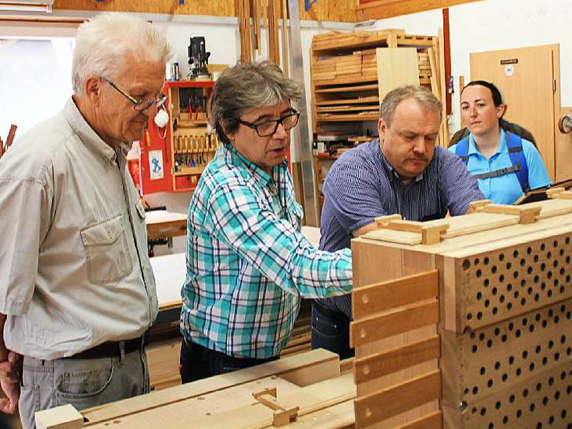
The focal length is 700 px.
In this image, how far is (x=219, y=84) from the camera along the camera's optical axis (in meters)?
1.93

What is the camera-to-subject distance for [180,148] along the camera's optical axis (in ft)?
22.3

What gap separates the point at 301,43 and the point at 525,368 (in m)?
7.03

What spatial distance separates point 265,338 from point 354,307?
791mm

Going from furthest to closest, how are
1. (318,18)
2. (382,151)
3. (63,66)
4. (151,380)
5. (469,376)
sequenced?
(318,18)
(63,66)
(151,380)
(382,151)
(469,376)

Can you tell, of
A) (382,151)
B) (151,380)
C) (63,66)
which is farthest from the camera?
(63,66)

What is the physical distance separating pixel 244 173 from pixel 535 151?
261 centimetres

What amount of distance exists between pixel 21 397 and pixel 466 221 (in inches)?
47.7

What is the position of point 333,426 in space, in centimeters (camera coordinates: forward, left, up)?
(144, -10, -43)

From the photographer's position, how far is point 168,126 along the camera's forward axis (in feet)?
22.1

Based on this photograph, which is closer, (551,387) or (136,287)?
(551,387)

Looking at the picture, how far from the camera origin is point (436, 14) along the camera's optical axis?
7.45 m

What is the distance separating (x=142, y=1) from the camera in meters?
6.96

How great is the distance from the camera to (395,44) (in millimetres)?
7199

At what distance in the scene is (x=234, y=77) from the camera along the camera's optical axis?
6.22ft

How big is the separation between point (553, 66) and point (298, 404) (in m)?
5.56

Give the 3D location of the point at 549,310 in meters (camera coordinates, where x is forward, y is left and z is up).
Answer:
(1.37, -0.52, -0.19)

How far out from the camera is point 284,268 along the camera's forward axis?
1.64 m

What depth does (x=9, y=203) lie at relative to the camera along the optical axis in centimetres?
164

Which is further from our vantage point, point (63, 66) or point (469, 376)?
point (63, 66)

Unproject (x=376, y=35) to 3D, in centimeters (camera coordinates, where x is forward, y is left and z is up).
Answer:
(734, -95, 187)

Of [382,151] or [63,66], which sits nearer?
[382,151]

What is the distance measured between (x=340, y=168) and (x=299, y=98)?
0.35 metres
